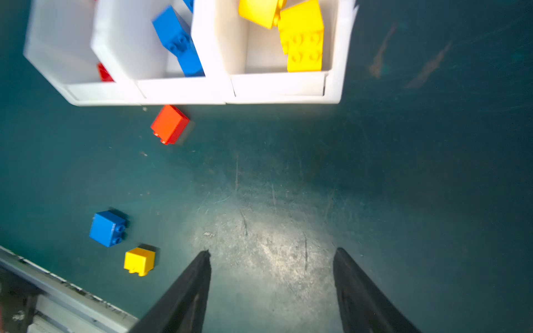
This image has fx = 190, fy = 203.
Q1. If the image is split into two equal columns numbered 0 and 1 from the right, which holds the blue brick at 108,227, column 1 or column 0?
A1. Column 1

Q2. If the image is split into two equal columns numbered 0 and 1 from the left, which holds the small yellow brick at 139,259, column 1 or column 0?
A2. Column 0

